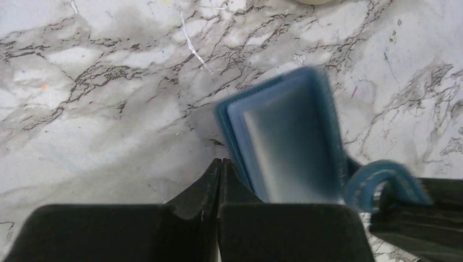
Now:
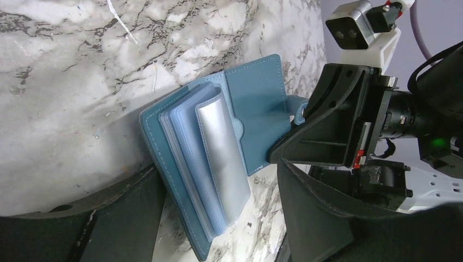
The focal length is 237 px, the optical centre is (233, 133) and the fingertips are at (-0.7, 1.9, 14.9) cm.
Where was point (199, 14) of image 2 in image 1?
[288, 30]
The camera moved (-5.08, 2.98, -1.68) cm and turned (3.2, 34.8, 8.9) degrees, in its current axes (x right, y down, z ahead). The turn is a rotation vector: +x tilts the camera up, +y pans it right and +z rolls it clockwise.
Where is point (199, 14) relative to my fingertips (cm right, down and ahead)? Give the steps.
Match in image 1: (288, 30)
Lens distortion: small
Without the rotation = (288, 30) rotated by (-3.2, -34.8, -8.9) degrees = (122, 44)
Shift in x = 122 - 199 = -77 px
Pixels from centre = 122 - 233 = -111 px
Depth = (focal length * move right - pixels from centre * move ahead) / shift = (237 * (-5.08) - (-111) * (-1.68)) / (-77) = (-1203.96 - 186.48) / (-77) = -1390.44 / (-77) = 18.1 cm
Right of the camera ~ -2.7 cm
Down from the camera ~ -9.2 cm
From the fingertips = (right, down, depth) - fingertips = (-2.7, -9.2, 18.1) - (-0.7, 1.9, 14.9) = (-2.0, -11.1, 3.2) cm
Between the fingers? no
